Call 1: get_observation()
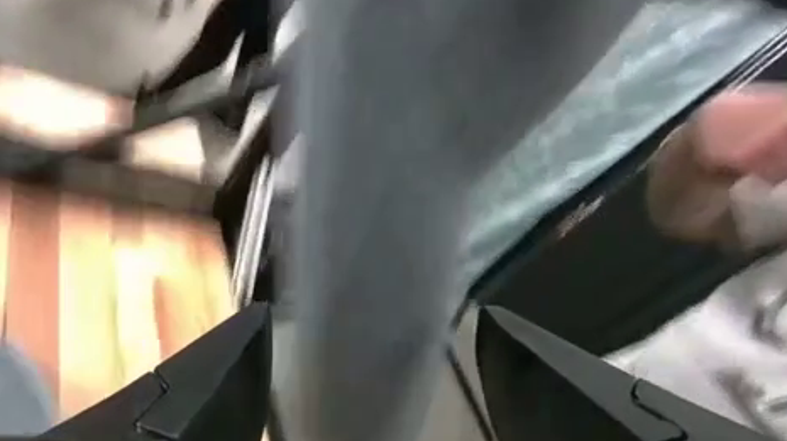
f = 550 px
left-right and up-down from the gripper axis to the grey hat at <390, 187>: Right 0 centimetres, up 3 centimetres
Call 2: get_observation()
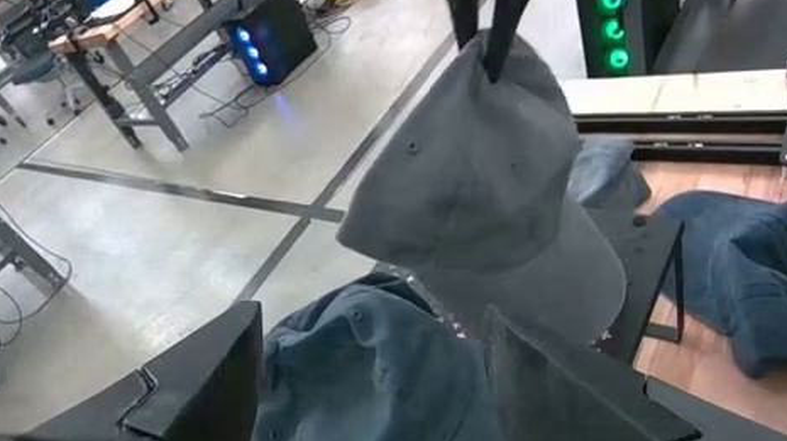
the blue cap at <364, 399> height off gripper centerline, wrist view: Down 16 centimetres
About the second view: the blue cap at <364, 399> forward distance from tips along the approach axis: 21 centimetres
